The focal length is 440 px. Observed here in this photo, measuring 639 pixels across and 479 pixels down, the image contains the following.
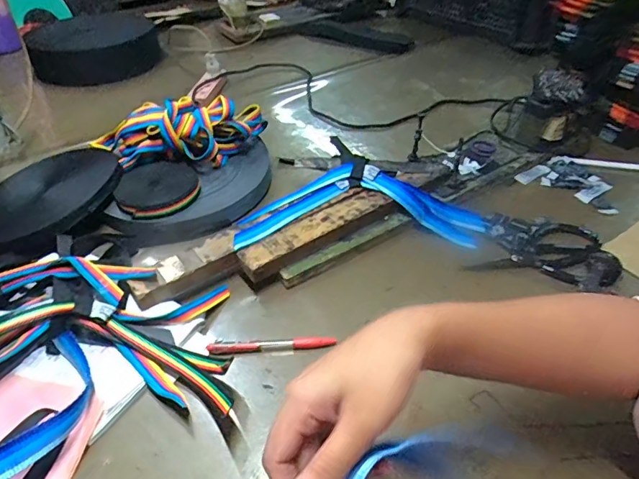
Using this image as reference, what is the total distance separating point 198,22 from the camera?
1270 mm

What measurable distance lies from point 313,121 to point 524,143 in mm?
438

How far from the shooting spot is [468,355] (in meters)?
0.30

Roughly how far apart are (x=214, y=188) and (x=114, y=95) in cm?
65.3

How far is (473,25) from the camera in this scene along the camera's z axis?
48.31 inches

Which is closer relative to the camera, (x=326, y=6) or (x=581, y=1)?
(x=581, y=1)

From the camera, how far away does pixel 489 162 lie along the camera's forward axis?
2.269ft

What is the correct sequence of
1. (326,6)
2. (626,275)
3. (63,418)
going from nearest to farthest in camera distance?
(63,418)
(626,275)
(326,6)

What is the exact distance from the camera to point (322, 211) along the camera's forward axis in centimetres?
55.7

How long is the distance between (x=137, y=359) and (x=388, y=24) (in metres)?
1.02

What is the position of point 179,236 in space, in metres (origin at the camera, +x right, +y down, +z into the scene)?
(-0.190, -0.003, 0.605)

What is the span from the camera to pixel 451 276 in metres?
0.55

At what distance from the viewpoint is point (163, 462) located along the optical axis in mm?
383

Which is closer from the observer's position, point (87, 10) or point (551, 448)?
point (551, 448)

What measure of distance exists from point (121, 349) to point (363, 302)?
0.26m

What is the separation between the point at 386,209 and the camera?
1.922ft

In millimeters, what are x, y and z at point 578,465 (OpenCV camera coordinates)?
(224, 196, 385)

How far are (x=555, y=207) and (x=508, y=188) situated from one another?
72 millimetres

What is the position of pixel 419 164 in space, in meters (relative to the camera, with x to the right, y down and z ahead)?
(0.147, -0.111, 0.655)

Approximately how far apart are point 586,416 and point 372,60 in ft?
3.39

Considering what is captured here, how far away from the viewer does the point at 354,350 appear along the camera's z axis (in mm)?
255

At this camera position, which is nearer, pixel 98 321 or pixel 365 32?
pixel 98 321

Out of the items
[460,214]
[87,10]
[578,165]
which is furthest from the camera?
[87,10]
